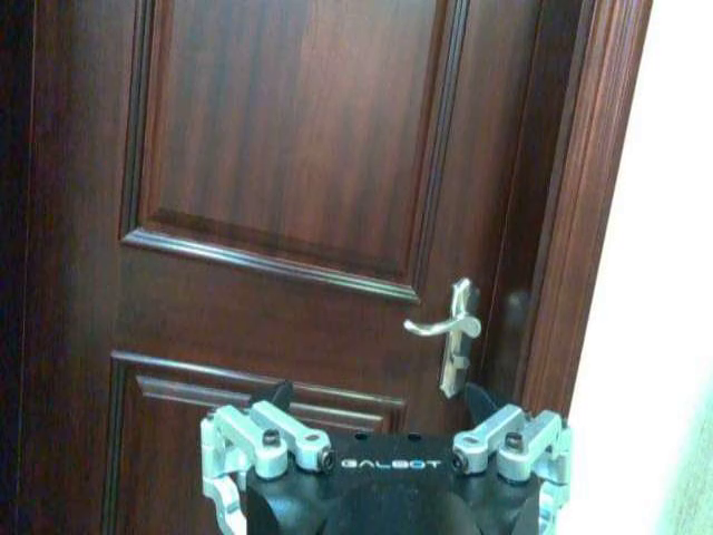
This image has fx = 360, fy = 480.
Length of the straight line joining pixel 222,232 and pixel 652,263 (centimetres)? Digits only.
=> 59.6
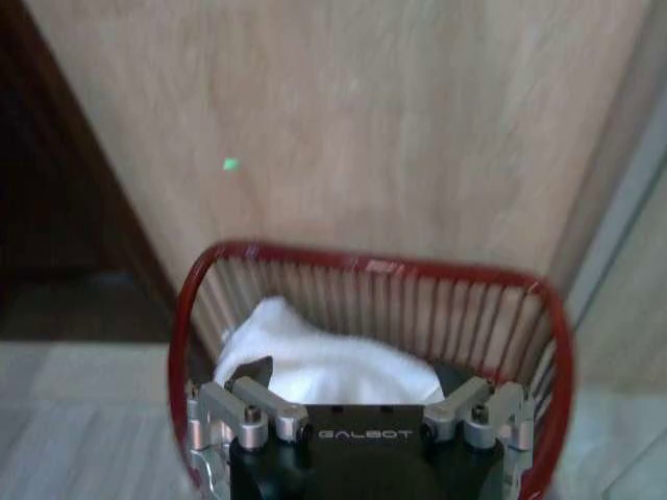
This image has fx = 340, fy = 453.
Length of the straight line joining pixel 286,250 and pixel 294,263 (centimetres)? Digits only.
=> 1.6
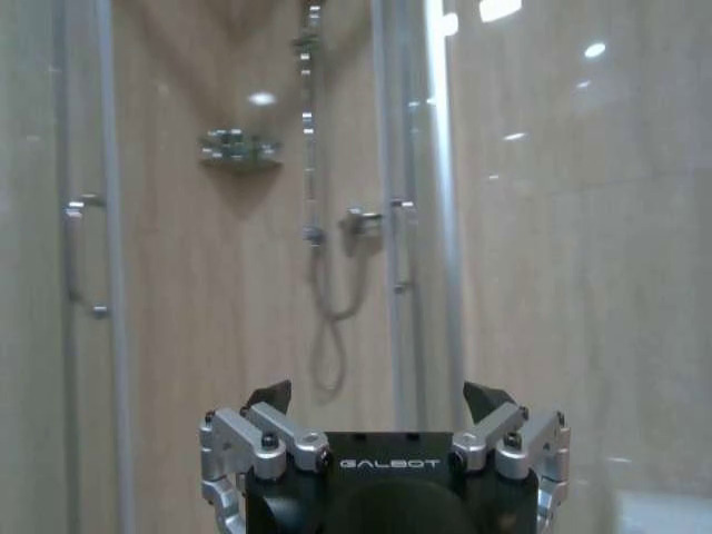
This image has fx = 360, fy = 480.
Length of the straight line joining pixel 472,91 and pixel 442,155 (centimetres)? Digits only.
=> 15.4
